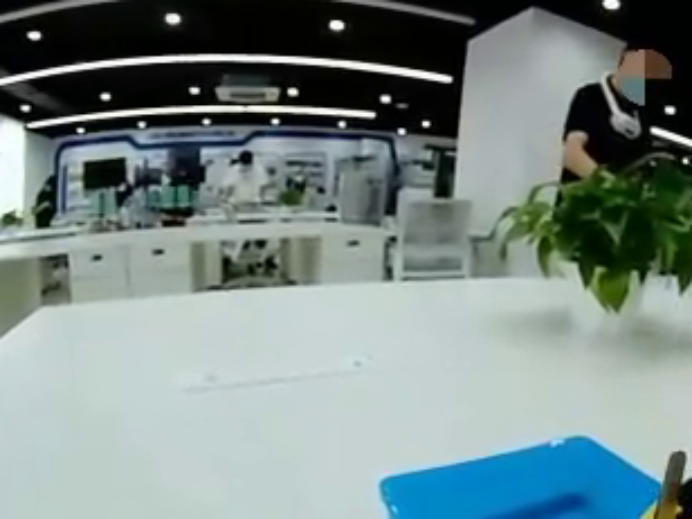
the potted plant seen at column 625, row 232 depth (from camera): 2.1 ft
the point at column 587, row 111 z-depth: 5.4 ft
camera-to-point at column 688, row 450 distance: 1.1 ft
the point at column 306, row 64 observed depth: 16.5 ft
